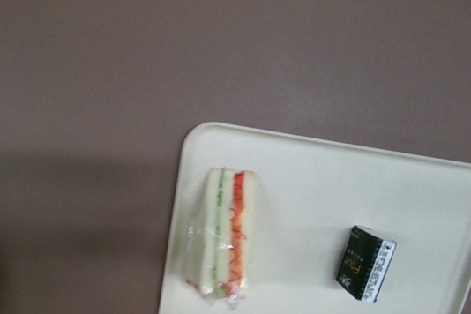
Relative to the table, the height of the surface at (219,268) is 9.0 cm.
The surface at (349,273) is 3.2 cm above the table.
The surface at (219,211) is 4.3 cm above the table.
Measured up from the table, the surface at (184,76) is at 0.0 cm.
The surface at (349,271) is 3.0 cm above the table.
